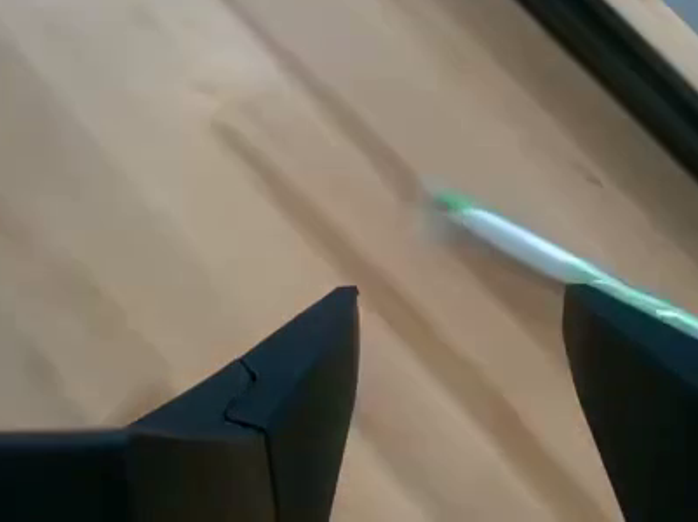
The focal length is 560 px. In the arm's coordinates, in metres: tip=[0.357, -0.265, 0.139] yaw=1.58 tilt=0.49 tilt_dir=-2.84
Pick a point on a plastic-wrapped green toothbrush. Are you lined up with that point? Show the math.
Plastic-wrapped green toothbrush: at (528, 246)
Going straight down, the gripper lands at: (490, 282)
Offset right in the picture ≈ 0.017 m
Offset up in the picture ≈ 0.016 m
Picture right, in the arm's axes = (cos(yaw), sin(yaw)) = (cos(1.58), sin(1.58)) = (-0.009, 1.000)
Picture up, in the arm's axes = (-sin(yaw), cos(yaw)) = (-1.000, -0.009)
Move = offset right × picture right + offset up × picture up = 0.017 × (-0.009, 1.000) + 0.016 × (-1.000, -0.009) = (-0.016, 0.017) m
Target = tip + move = (0.357, -0.265) + (-0.016, 0.017) = (0.341, -0.248) m
Distance to move = √((-0.016)² + 0.017²) = 0.023 m
Lined up (within 0.02 m)? 0.023 ≥ 0.02, so no
